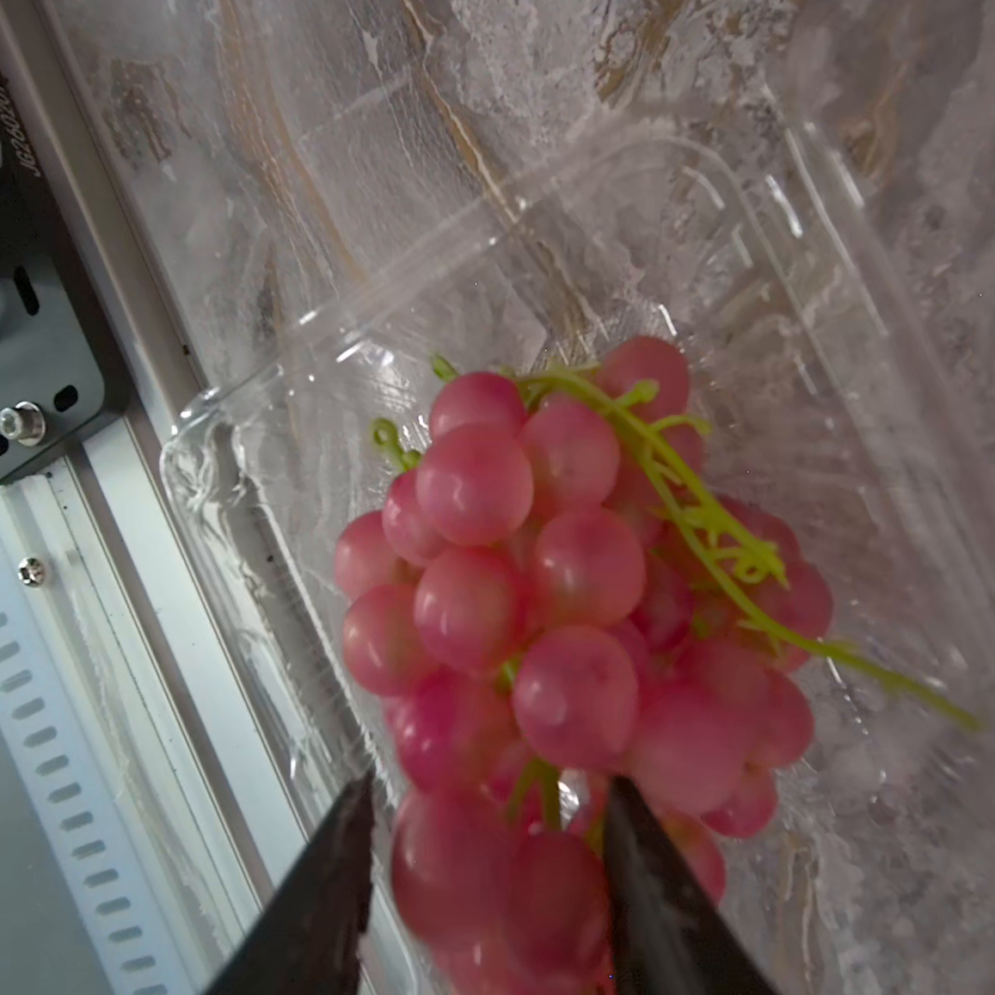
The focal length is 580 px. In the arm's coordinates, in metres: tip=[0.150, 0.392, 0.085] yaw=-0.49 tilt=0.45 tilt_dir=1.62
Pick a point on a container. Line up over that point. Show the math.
Container: pixel (958, 868)
Where the gripper would land: (483, 814)
Offset right in the image ≈ 0.105 m
Offset up in the image ≈ -0.042 m
Image right, in the arm's axes = (cos(yaw), sin(yaw)) = (cos(-0.49), sin(-0.49)) = (0.882, -0.471)
Image up, in the arm's axes = (-sin(yaw), cos(yaw)) = (0.471, 0.882)
Move = offset right × image right + offset up × image up = 0.105 × (0.882, -0.471) + (-0.042) × (0.471, 0.882) = (0.073, -0.086) m
Target = tip + move = (0.150, 0.392) + (0.073, -0.086) = (0.223, 0.306) m
Length of the move = √(0.073² + (-0.086)²) = 0.113 m
Already lined up (within 0.02 m)? 0.113 ≥ 0.02, so no
